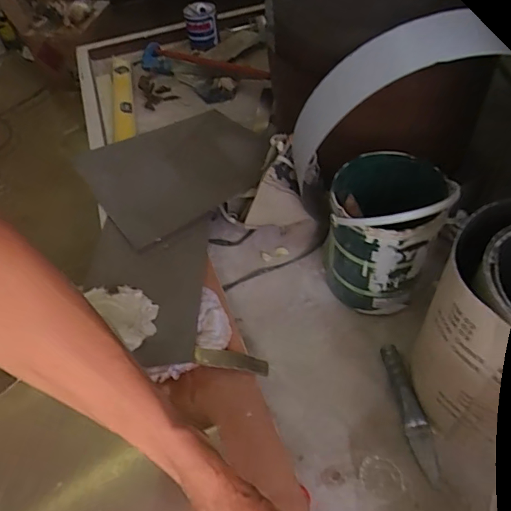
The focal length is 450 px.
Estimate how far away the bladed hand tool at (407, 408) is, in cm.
66.4
